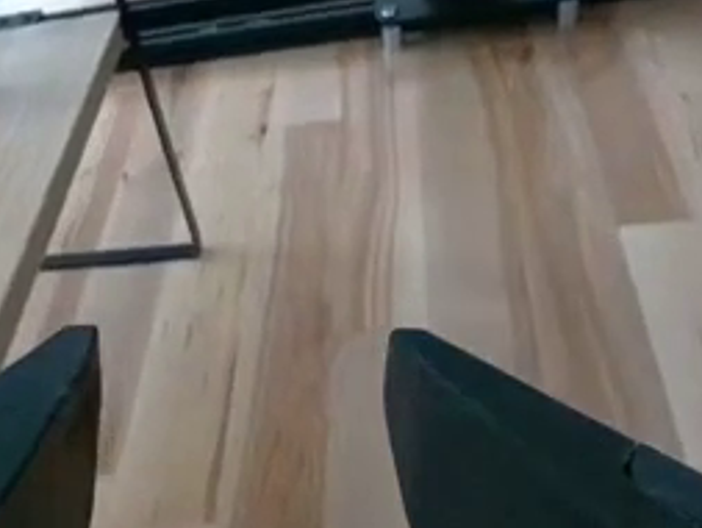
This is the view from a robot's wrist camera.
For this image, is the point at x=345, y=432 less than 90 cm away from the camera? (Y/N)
Y
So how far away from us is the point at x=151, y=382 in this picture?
around 41.6 cm
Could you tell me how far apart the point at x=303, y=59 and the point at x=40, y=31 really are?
around 25.4 cm
